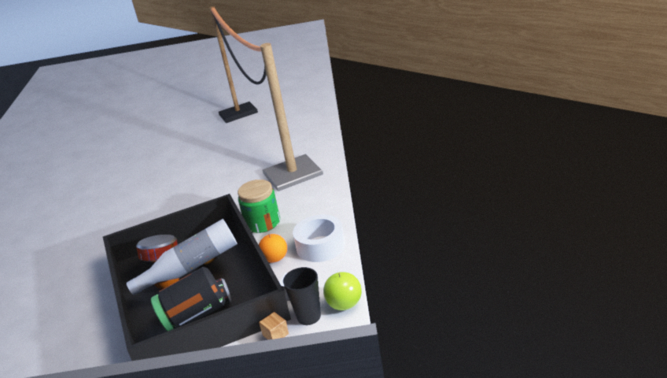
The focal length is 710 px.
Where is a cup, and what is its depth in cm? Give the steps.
Pixel: (304, 297)
Edge pixels: (299, 267), (304, 324)
Span in pixels = √((304 − 299)² + (324 − 267)²) = 57 px
Physical span ≈ 10.9 cm
Distance from the camera = focal length × physical span / span in pixels = 710 × 10.9 / 57 = 135.8 cm
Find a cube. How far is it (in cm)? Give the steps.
Pixel: (274, 327)
Edge pixels: (263, 335), (284, 320)
Span in pixels = √((284 − 263)² + (335 − 320)²) = 26 px
Physical span ≈ 5.0 cm
Distance from the camera = focal length × physical span / span in pixels = 710 × 5.0 / 26 = 136.5 cm
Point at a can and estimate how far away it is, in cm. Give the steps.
Pixel: (155, 246)
Edge pixels: (138, 252), (177, 244)
Span in pixels = √((177 − 138)² + (252 − 244)²) = 40 px
Physical span ≈ 8.2 cm
Distance from the camera = focal length × physical span / span in pixels = 710 × 8.2 / 40 = 145.5 cm
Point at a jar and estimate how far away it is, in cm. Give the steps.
Pixel: (259, 205)
Edge pixels: (241, 210), (276, 201)
Span in pixels = √((276 − 241)² + (210 − 201)²) = 36 px
Physical span ≈ 8.2 cm
Distance from the camera = focal length × physical span / span in pixels = 710 × 8.2 / 36 = 161.7 cm
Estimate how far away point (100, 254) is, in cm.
166.4
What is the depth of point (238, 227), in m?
1.641
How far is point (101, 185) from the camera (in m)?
1.945
